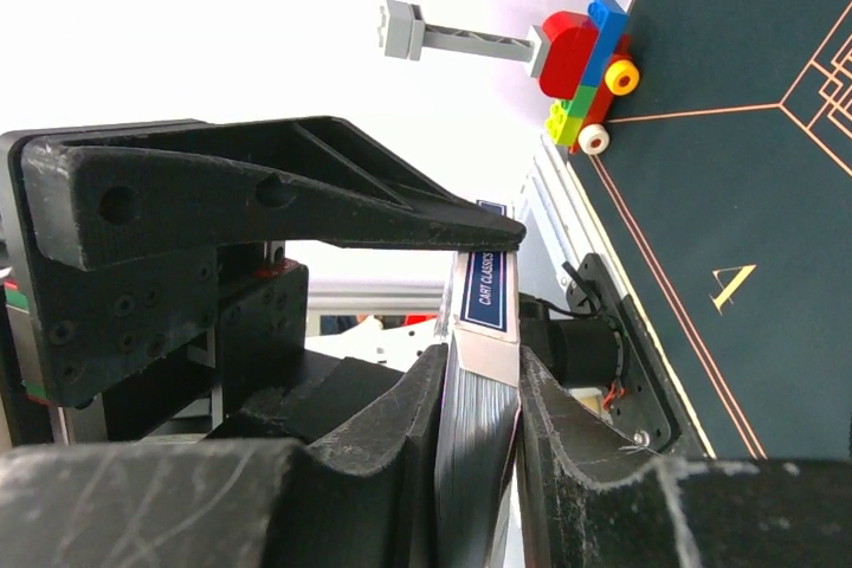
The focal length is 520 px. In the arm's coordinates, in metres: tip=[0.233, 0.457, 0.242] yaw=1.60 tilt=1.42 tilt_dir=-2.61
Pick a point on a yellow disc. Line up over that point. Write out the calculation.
Yellow disc: at (621, 73)
Spot straight below the gripper: (479, 381)
Gap right in the image ≈ -0.186 m (measured parallel to the ground, though from here the point appears right of the landing spot)
Gap up in the image ≈ 0.275 m
Image right, in the arm's axes = (cos(yaw), sin(yaw)) = (cos(1.60), sin(1.60)) = (-0.029, 1.000)
Image up, in the arm's axes = (-sin(yaw), cos(yaw)) = (-1.000, -0.029)
Move = gap right × image right + gap up × image up = -0.186 × (-0.029, 1.000) + 0.275 × (-1.000, -0.029) = (-0.270, -0.194) m
Target = tip + move = (0.233, 0.457) + (-0.270, -0.194) = (-0.037, 0.263) m
Distance to move = √((-0.270)² + (-0.194)²) = 0.332 m
Lined up already (within 0.02 m)? 0.332 ≥ 0.02, so no
